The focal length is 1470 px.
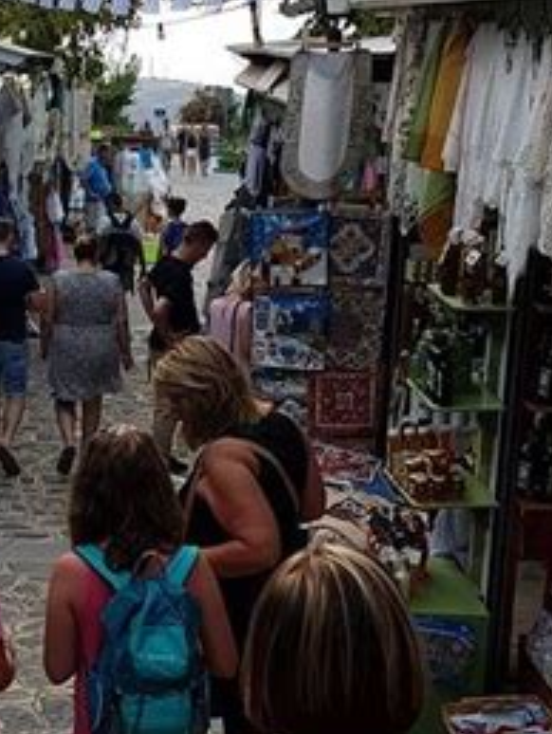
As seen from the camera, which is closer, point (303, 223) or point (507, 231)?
point (507, 231)

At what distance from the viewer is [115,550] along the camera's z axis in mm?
3985

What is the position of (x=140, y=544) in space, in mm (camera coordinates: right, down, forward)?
(-370, 487, 4004)

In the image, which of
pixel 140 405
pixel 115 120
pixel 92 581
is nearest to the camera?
pixel 92 581

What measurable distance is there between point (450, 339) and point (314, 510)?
2344 mm

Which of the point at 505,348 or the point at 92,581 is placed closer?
the point at 92,581

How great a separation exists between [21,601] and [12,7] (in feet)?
82.3

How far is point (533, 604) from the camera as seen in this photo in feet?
23.3

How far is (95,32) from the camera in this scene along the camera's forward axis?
3181 centimetres

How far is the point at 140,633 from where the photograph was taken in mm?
3879

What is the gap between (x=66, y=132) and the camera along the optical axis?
22.5 metres

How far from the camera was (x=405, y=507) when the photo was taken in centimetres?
734

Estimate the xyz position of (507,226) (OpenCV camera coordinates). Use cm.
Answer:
(88, -54, 579)

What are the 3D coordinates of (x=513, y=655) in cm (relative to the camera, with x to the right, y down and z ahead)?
(113, 139, 720)

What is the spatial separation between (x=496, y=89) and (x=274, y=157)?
284 inches

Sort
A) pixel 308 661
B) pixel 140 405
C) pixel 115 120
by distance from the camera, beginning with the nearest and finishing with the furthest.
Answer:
pixel 308 661 → pixel 140 405 → pixel 115 120

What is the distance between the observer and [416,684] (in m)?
2.17

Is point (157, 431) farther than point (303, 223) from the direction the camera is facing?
No

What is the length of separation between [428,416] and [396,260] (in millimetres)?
1500

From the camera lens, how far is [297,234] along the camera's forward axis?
9.13m

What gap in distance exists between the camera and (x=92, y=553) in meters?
3.99

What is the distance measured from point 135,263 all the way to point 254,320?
9298mm

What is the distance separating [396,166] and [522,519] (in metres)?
2.46
